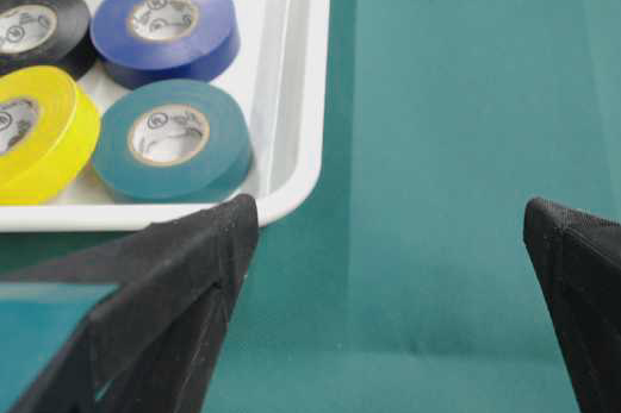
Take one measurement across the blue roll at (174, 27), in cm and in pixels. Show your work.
Physical size ≈ 7.3 cm
Edge pixels: (92, 36), (236, 22)
Size in pixels = √((236 − 92)² + (36 − 22)²) = 145 px
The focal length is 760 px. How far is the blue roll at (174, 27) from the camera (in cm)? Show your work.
Depth = focal length × physical size ÷ size in pixels = 760 × 7.3 ÷ 145 = 38.3 cm
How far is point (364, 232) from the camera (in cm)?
33.7
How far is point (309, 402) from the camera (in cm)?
29.0
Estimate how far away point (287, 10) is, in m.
0.425
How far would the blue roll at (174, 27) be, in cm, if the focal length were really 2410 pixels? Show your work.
Depth = focal length × physical size ÷ size in pixels = 2410 × 7.3 ÷ 145 = 121.3 cm
